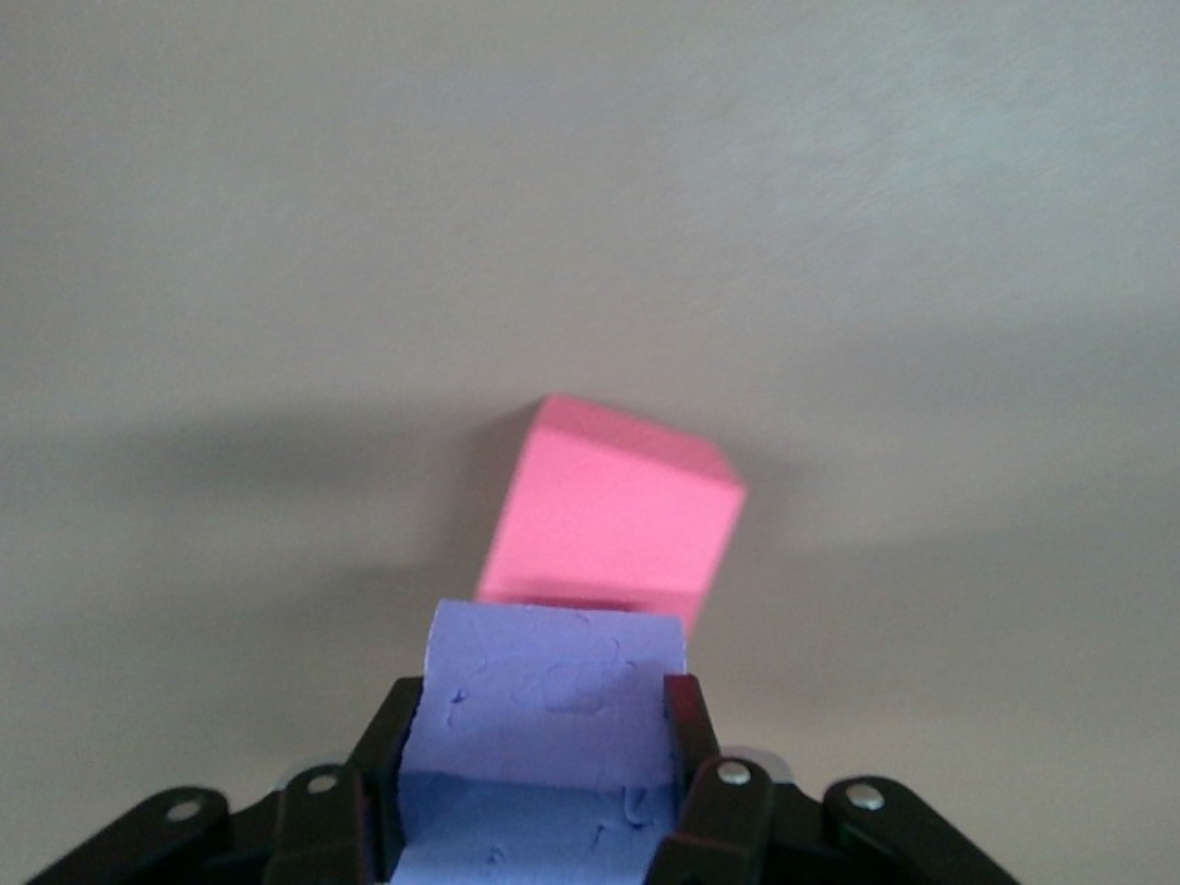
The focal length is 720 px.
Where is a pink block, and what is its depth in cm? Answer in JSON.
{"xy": [624, 506], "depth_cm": 19.5}
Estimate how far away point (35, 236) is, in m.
0.24
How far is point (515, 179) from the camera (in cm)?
23.6
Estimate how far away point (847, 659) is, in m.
0.27
